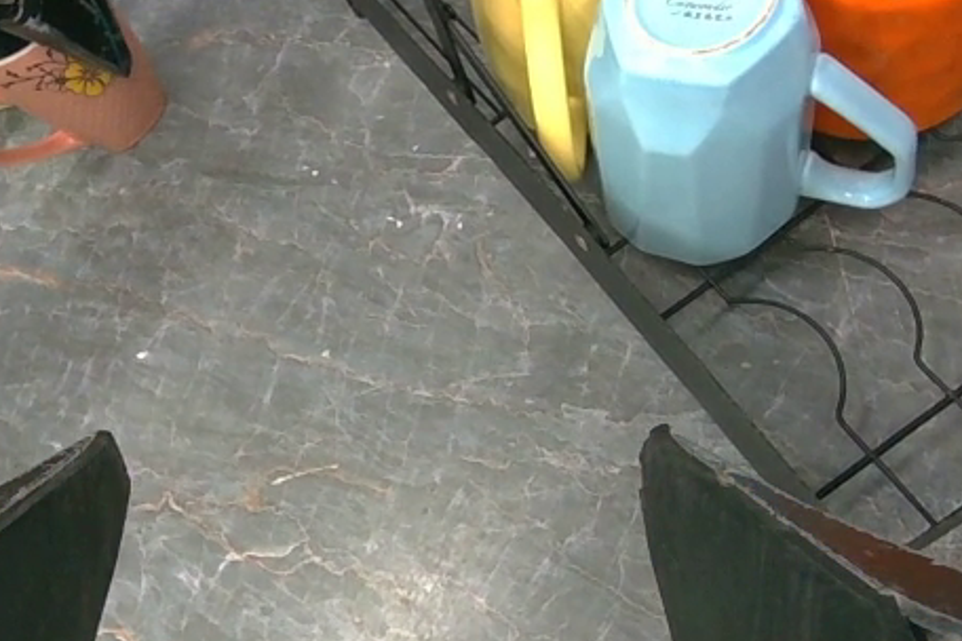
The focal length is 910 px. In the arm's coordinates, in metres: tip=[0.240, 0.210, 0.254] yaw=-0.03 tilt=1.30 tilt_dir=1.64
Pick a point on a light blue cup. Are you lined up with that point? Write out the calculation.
Light blue cup: pixel (707, 68)
Where the gripper would land, going straight down: (586, 617)
Error right in the image ≈ 0.068 m
Error up in the image ≈ 0.144 m
Image right, in the arm's axes = (cos(yaw), sin(yaw)) = (cos(-0.03), sin(-0.03)) = (1.000, -0.030)
Image up, in the arm's axes = (-sin(yaw), cos(yaw)) = (0.030, 1.000)
Move = error right · image right + error up · image up = 0.068 · (1.000, -0.030) + 0.144 · (0.030, 1.000) = (0.072, 0.142) m
New position = tip + move = (0.240, 0.210) + (0.072, 0.142) = (0.312, 0.352) m
Length of the move = √(0.072² + 0.142²) = 0.159 m
Lined up (within 0.02 m)? 0.159 ≥ 0.02, so no
